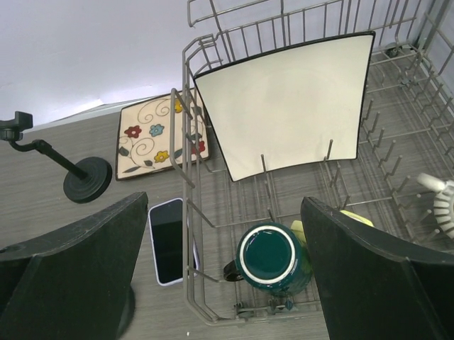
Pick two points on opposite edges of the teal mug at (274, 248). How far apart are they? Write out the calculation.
True size ≈ 7.9 cm
Edges: (262, 290), (282, 225)
Apparent size = √((282 - 262)² + (290 - 225)²) = 68 px
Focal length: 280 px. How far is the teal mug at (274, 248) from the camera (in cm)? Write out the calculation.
Distance = focal length × true size / apparent size = 280 × 7.9 / 68 = 32.5 cm
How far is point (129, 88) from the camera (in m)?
0.715
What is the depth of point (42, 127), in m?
0.752
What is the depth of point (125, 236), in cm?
12.0
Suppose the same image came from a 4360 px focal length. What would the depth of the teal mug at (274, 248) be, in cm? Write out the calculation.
Distance = focal length × true size / apparent size = 4360 × 7.9 / 68 = 506.5 cm
